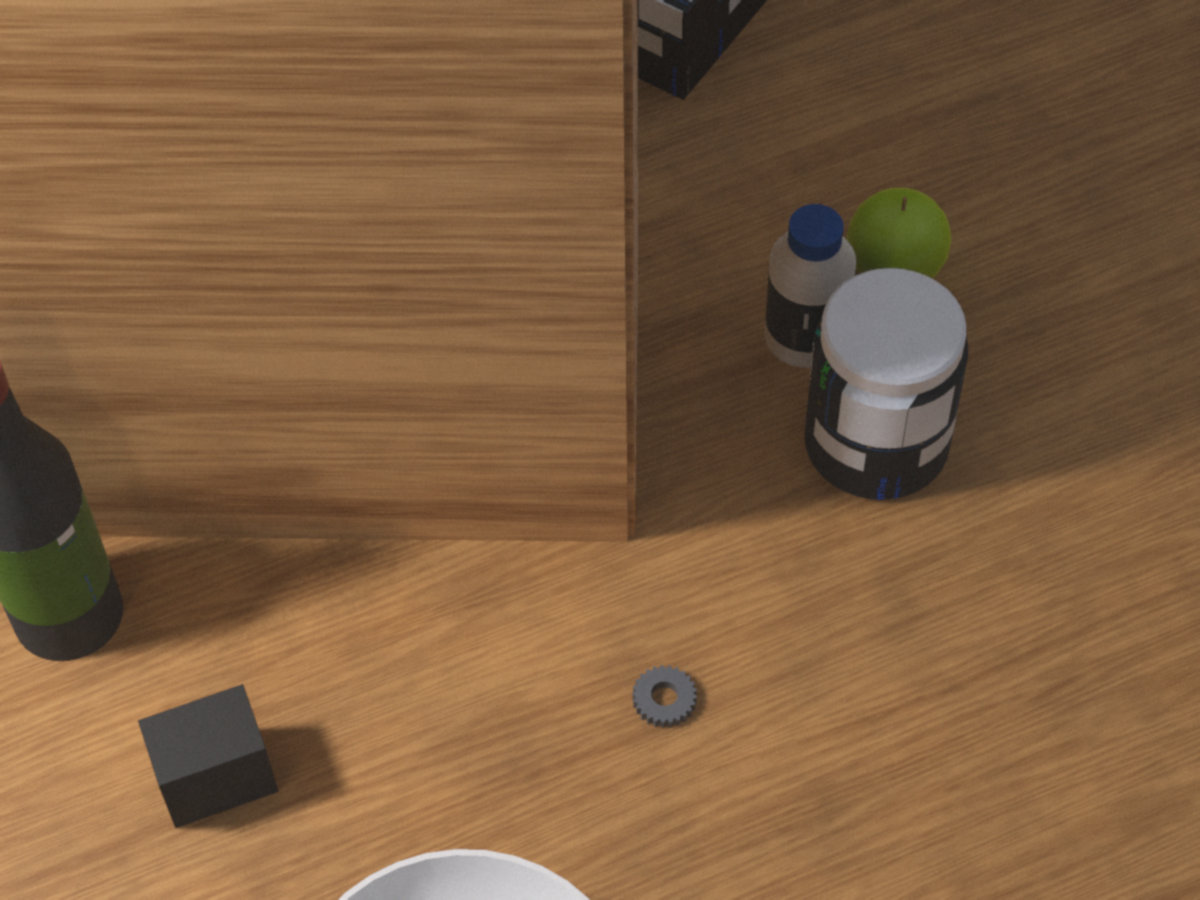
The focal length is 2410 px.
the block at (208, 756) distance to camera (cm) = 120
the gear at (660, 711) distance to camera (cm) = 126
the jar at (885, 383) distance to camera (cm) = 124
